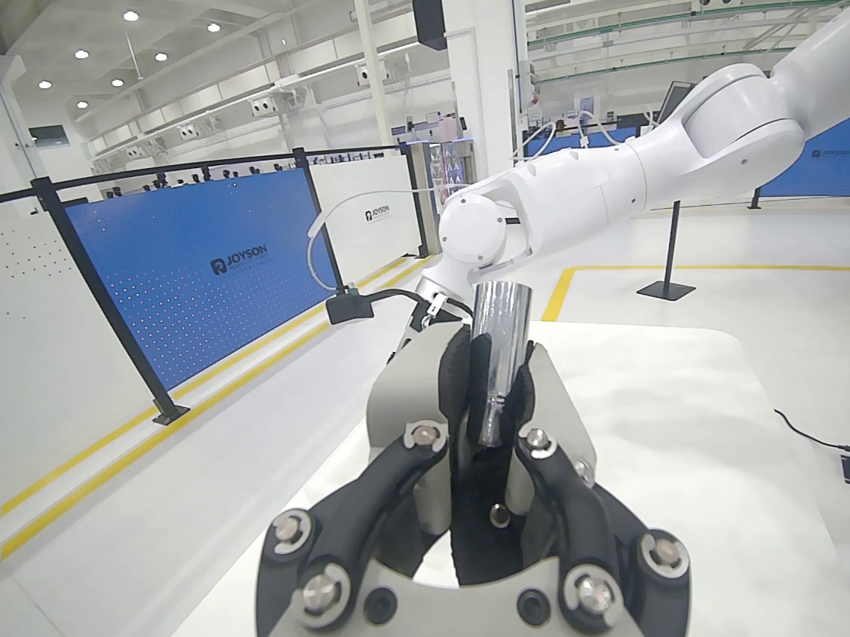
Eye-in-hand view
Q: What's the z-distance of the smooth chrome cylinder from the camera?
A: It's 11.9cm away.
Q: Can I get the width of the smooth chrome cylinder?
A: 1.6cm
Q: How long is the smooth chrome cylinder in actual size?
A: Maybe 5.4cm.
